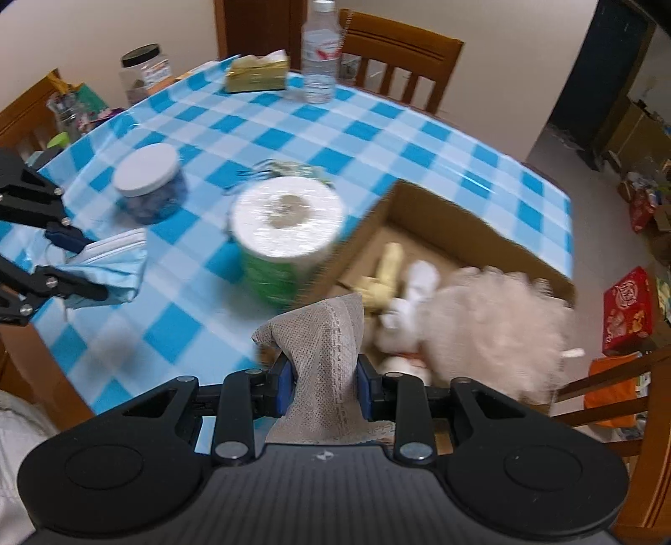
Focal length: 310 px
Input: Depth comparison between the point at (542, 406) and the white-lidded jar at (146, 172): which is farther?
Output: The white-lidded jar at (146, 172)
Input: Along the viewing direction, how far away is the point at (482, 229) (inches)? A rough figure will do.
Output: 12 inches
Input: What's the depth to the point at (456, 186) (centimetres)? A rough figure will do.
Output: 46 centimetres
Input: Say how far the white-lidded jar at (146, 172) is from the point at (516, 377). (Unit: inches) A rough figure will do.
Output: 18 inches
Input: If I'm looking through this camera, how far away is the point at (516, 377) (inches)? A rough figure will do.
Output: 8 inches
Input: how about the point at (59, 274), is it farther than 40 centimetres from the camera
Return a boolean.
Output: False
